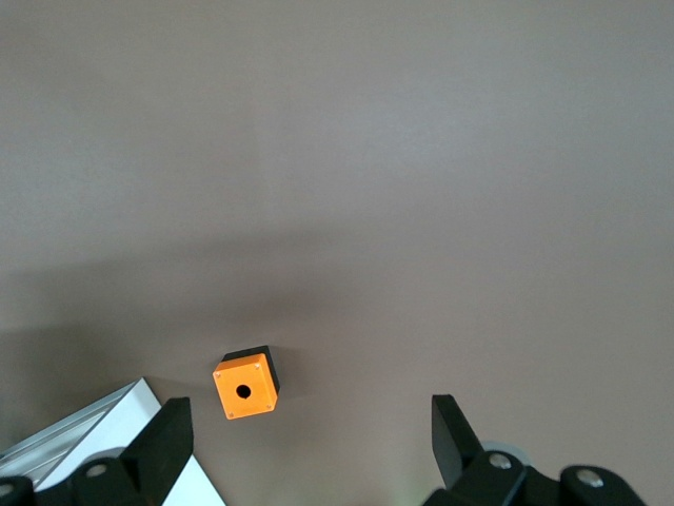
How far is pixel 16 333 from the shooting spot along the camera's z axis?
63.4cm

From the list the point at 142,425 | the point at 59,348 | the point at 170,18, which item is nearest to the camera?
the point at 170,18

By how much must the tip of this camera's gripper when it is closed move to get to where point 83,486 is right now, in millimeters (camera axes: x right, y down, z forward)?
(-51, -4, -67)

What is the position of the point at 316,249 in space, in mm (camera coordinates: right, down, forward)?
(-34, -8, 601)

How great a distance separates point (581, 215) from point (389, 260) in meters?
0.28

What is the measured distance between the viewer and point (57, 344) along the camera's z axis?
2.086 ft

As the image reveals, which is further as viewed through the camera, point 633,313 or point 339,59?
point 633,313

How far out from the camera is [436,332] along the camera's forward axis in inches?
24.46

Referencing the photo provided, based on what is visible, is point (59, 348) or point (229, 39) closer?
point (229, 39)

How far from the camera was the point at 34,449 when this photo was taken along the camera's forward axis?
578 mm

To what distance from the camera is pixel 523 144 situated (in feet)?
1.86

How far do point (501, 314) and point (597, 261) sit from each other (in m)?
0.16

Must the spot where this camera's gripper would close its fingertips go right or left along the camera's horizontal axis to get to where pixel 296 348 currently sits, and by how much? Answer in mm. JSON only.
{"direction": "left", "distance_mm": 56}

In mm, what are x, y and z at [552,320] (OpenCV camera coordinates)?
(322, 100, 614)

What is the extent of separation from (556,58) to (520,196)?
0.617 feet

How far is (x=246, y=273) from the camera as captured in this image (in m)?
0.61

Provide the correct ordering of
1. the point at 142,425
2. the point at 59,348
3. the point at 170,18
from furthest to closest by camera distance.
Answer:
the point at 59,348 > the point at 142,425 > the point at 170,18

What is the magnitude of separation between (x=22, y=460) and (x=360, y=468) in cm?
48.8

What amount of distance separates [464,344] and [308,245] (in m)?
0.28

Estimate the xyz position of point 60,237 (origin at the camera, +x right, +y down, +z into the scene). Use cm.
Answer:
(-41.8, -2.5, 60.5)

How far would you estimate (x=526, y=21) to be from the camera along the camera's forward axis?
1.761ft

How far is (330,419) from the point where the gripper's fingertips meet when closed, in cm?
52.9

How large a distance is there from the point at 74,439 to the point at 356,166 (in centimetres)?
52.3

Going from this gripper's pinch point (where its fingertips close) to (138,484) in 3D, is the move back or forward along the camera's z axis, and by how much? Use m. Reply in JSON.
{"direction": "back", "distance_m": 0.051}

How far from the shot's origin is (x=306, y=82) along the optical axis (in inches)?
21.97

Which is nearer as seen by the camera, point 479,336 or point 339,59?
point 339,59

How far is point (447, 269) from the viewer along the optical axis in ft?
1.98
